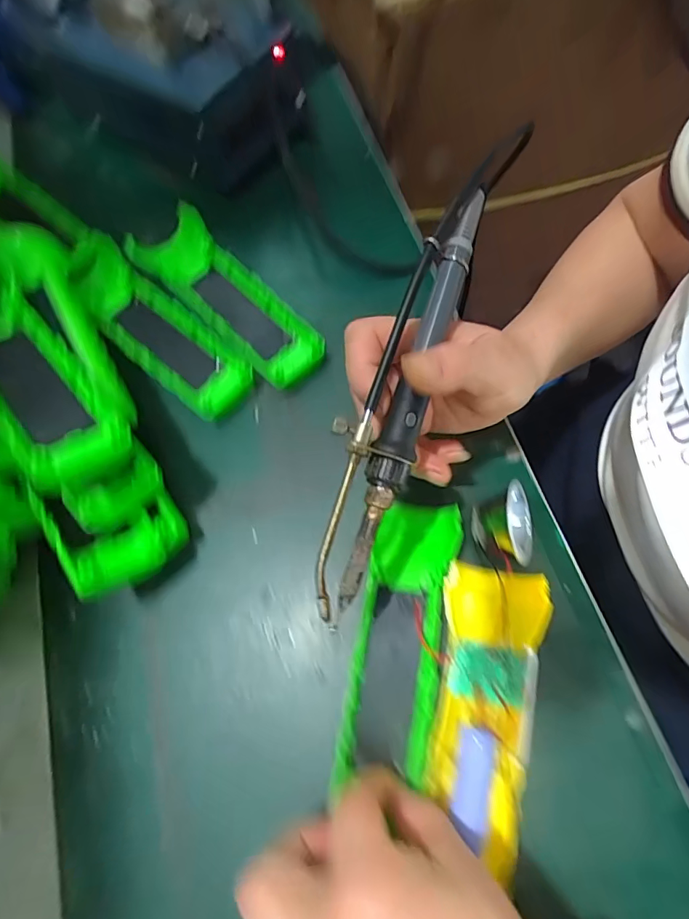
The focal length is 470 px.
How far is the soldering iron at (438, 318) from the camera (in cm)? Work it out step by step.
Opposite edges: (500, 143), (329, 624)
Real size across the view ≈ 23.2 cm
Size in pixels = sqrt((500 - 329)^2 + (624 - 143)^2) = 510 px
Distance from the camera = focal length * real size / size in pixels = 470 * 23.2 / 510 = 21.4 cm
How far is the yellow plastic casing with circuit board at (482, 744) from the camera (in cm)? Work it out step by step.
Opposite edges: (542, 573), (498, 881)
Real size across the view ≈ 15.6 cm
Size in pixels = sqrt((542 - 498)^2 + (881 - 573)^2) = 311 px
Distance from the camera = focal length * real size / size in pixels = 470 * 15.6 / 311 = 23.6 cm
